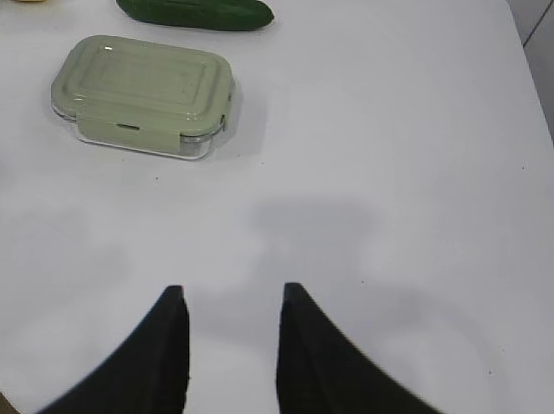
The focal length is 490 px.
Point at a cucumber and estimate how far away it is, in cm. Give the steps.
Location: (225, 12)
Edges: (124, 12), (270, 12)
Apparent span = 270 - 124 = 146 px
Real span ≈ 16.3 cm
Depth = focal length * real span / apparent span = 490 * 16.3 / 146 = 54.7 cm
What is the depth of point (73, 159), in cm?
44.0
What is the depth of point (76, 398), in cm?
7.3
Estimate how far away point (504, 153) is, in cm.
47.8
